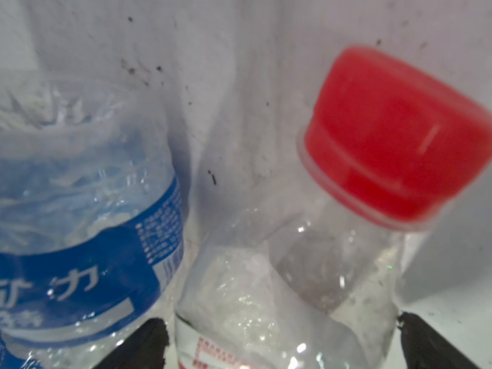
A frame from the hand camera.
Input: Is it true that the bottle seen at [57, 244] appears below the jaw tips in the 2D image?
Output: no
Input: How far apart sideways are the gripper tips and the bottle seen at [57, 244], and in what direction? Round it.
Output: 6cm to the left
